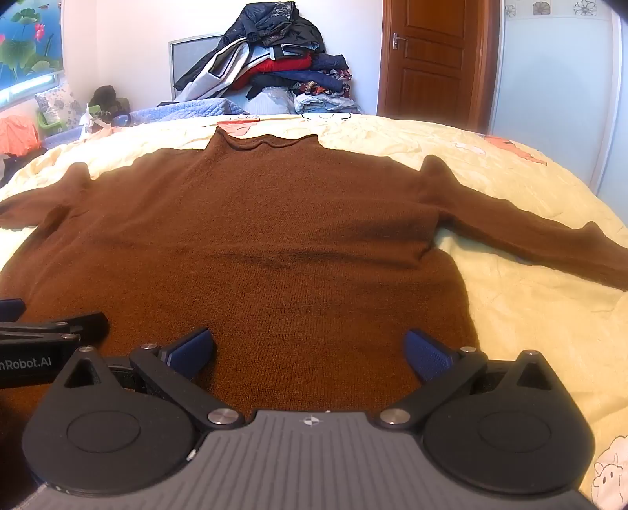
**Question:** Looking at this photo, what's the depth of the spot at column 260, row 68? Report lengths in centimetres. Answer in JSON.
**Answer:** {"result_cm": 158.5}

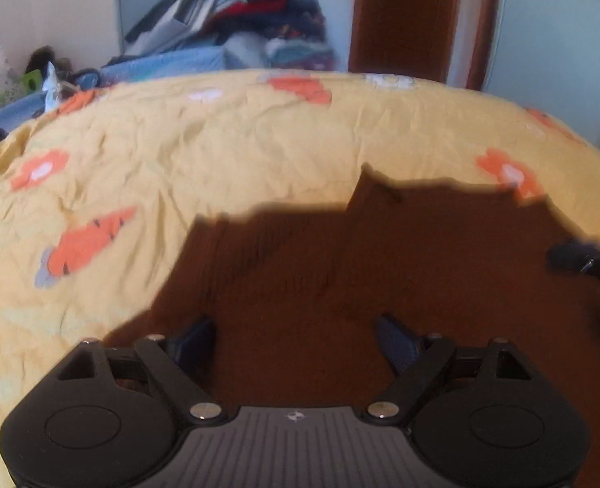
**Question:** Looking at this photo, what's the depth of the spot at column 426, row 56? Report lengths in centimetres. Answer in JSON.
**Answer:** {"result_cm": 206.8}

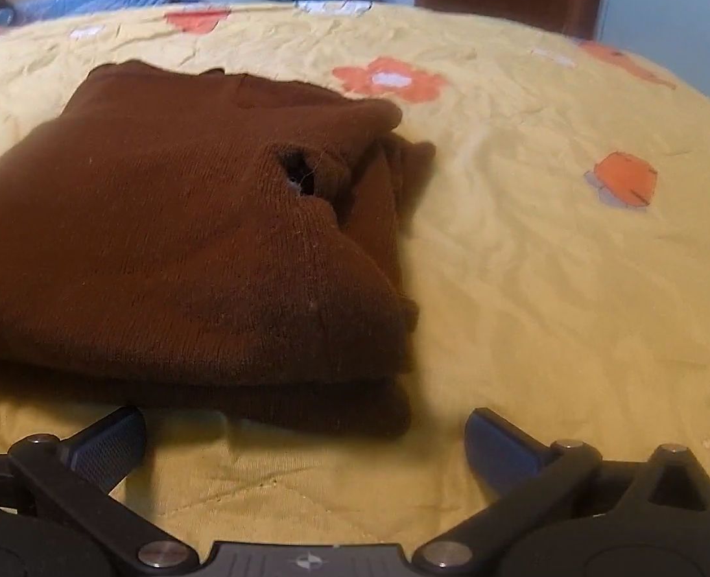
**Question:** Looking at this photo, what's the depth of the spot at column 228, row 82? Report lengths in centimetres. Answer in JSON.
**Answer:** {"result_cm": 27.7}

